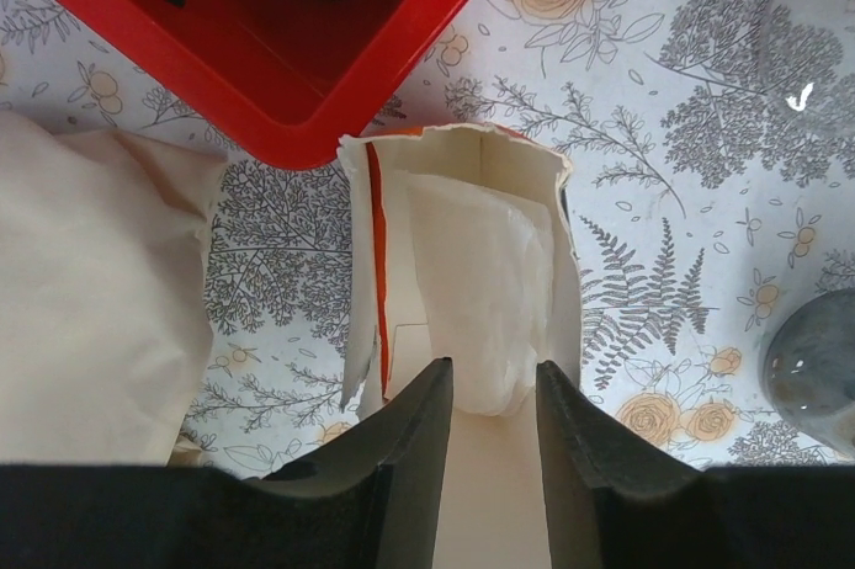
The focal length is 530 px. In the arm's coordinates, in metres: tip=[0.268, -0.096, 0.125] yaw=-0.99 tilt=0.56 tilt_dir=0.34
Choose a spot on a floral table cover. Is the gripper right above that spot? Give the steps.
Floral table cover: at (741, 214)
Spot straight below the gripper: (463, 261)
Gap right in the image ≈ 0.144 m
Gap up in the image ≈ 0.020 m
Image right, in the arm's axes = (cos(yaw), sin(yaw)) = (cos(-0.99), sin(-0.99)) = (0.549, -0.836)
Image up, in the arm's axes = (-sin(yaw), cos(yaw)) = (0.836, 0.549)
Move = gap right * image right + gap up * image up = 0.144 * (0.549, -0.836) + 0.020 * (0.836, 0.549) = (0.096, -0.109) m
Target = tip + move = (0.268, -0.096) + (0.096, -0.109) = (0.364, -0.205) m
Length of the move = sqrt(0.096^2 + (-0.109)^2) = 0.145 m
Lined up (within 0.02 m)? 0.145 >= 0.02, so no
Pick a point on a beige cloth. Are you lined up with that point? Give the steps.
Beige cloth: at (95, 200)
Spot straight below the gripper: (463, 261)
Gap right in the image ≈ -0.130 m
Gap up in the image ≈ 0.041 m
Image right, in the arm's axes = (cos(yaw), sin(yaw)) = (cos(-0.99), sin(-0.99)) = (0.549, -0.836)
Image up, in the arm's axes = (-sin(yaw), cos(yaw)) = (0.836, 0.549)
Move = gap right * image right + gap up * image up = -0.130 * (0.549, -0.836) + 0.041 * (0.836, 0.549) = (-0.037, 0.131) m
Target = tip + move = (0.268, -0.096) + (-0.037, 0.131) = (0.231, 0.035) m
Length of the move = sqrt((-0.037)^2 + 0.131^2) = 0.136 m
Lined up (within 0.02 m)? 0.136 >= 0.02, so no
